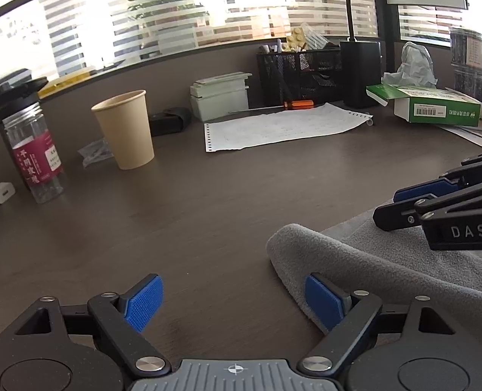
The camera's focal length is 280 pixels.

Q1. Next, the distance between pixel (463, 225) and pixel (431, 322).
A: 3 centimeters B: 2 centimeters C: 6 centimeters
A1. C

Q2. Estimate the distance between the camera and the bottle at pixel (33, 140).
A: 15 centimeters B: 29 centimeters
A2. B

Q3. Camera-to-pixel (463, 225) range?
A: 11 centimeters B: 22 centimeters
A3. A

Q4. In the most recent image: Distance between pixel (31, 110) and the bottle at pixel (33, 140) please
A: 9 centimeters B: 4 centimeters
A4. B

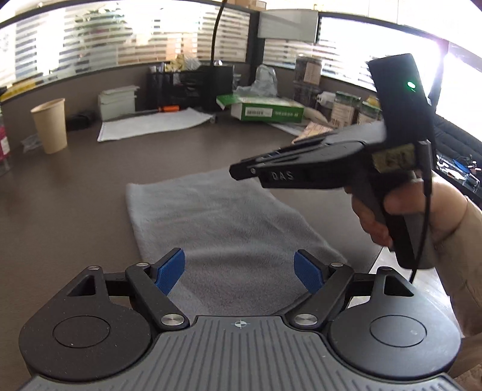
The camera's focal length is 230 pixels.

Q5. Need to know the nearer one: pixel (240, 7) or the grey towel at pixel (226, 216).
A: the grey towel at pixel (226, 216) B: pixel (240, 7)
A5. A

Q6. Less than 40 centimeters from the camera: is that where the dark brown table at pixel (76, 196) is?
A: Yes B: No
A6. A

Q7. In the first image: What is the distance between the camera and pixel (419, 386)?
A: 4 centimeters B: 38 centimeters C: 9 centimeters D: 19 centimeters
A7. A

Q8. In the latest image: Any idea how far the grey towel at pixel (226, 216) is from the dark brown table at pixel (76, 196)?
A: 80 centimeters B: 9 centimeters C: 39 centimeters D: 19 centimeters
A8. D

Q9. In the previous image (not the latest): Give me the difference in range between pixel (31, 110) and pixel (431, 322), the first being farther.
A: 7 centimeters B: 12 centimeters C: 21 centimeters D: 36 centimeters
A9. C

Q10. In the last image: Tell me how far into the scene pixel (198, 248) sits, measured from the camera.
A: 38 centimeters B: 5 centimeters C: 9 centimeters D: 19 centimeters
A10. D

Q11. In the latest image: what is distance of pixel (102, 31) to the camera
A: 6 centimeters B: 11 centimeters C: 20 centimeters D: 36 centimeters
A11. D

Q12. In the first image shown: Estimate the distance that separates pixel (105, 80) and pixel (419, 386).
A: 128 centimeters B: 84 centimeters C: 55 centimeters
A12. C

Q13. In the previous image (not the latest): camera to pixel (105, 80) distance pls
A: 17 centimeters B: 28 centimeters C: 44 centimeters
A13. C

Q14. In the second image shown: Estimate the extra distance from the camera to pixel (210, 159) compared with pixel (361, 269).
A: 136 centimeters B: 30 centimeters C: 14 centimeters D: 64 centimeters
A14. C

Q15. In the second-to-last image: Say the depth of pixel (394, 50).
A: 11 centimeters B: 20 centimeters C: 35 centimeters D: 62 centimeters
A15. D

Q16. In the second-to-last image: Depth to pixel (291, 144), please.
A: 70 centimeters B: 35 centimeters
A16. B

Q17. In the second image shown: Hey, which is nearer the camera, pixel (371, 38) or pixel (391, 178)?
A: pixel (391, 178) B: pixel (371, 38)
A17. A

